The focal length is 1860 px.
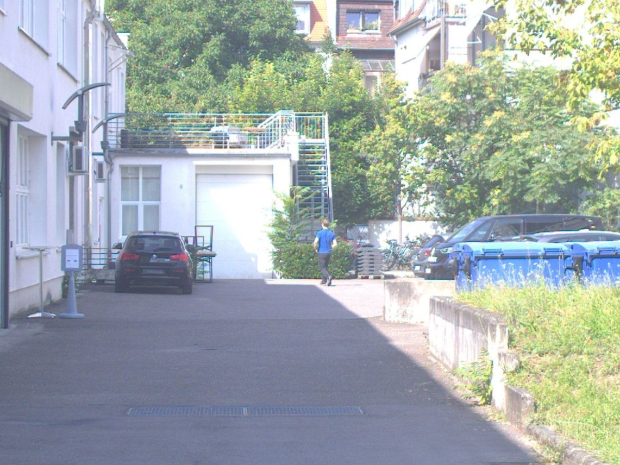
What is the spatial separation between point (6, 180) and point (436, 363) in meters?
9.89

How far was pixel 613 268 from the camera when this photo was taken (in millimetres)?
22425

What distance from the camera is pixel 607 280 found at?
68.2 ft

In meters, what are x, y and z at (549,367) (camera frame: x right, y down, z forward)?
(2.05, 1.15, 15.92)

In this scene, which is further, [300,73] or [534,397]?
[300,73]

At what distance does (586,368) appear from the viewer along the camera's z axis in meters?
15.7

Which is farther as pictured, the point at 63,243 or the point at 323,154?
the point at 323,154

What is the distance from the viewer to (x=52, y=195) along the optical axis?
34.5 meters

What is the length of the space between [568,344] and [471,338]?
9.74ft

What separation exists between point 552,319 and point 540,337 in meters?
0.66

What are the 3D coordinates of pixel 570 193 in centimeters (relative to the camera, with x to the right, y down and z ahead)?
(869, -131, 6204)

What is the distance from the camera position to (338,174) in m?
67.0

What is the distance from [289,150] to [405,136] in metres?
7.77

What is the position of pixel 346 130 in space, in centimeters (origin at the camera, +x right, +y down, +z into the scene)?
(135, -377, 6939)

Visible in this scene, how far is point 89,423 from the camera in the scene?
15346 millimetres

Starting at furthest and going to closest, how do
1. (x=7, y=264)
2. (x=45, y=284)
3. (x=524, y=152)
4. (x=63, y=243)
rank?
(x=524, y=152)
(x=63, y=243)
(x=45, y=284)
(x=7, y=264)

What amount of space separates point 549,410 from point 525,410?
1.95 feet

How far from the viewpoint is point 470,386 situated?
1878 cm

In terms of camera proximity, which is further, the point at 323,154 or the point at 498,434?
the point at 323,154

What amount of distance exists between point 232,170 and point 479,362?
4215 centimetres

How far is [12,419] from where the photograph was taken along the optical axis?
51.3 ft

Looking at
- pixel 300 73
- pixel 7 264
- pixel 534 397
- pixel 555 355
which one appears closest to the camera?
pixel 534 397

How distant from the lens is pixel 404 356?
2225 cm
